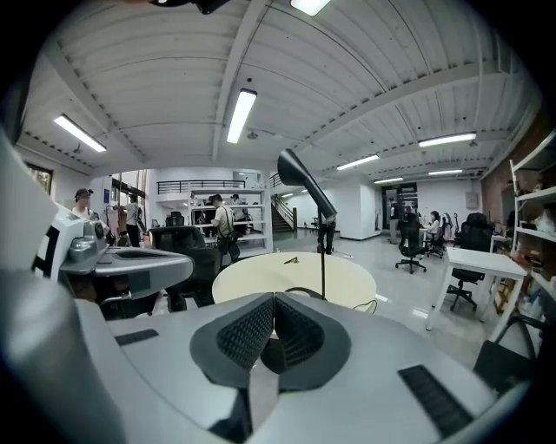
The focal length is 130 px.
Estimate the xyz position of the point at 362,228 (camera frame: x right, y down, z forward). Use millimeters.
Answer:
(3638, 4, 4902)

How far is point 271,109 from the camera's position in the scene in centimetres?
177.1

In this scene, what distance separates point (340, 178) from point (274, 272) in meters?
5.750

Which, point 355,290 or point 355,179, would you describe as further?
point 355,179

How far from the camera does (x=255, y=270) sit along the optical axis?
951 millimetres

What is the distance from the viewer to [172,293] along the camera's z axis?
782 mm

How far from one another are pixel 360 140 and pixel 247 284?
12.232 ft

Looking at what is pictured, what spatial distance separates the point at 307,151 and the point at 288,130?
1105 mm

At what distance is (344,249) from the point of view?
391.9 cm

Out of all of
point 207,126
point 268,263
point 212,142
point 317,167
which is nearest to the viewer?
point 268,263

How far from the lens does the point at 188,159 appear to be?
3.014m

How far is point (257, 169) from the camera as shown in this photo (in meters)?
3.888

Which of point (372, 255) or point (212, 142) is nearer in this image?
point (212, 142)

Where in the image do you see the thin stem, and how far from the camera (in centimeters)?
(323, 259), 47.3 centimeters

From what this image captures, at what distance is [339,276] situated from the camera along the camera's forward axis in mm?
784

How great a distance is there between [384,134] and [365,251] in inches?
124.18

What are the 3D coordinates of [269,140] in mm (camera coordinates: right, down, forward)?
(-127, -2091, 2810)

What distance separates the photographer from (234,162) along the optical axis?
3.587 metres
